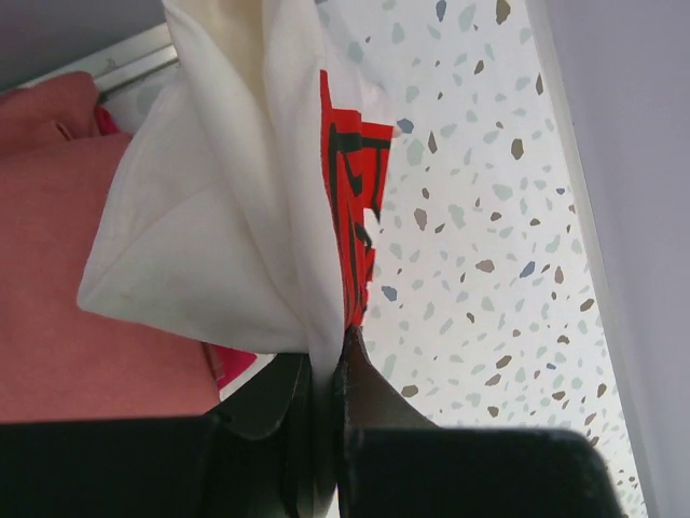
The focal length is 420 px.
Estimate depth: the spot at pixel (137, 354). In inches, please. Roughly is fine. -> around 9 inches
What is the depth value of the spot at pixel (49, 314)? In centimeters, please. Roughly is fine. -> around 21 centimeters
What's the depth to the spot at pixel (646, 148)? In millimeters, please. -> around 345 millimeters
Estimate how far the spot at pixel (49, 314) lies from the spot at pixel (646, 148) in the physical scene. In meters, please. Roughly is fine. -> around 0.44 meters
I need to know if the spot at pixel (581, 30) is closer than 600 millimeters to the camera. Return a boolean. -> true
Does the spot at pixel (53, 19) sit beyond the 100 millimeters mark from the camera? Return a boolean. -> true
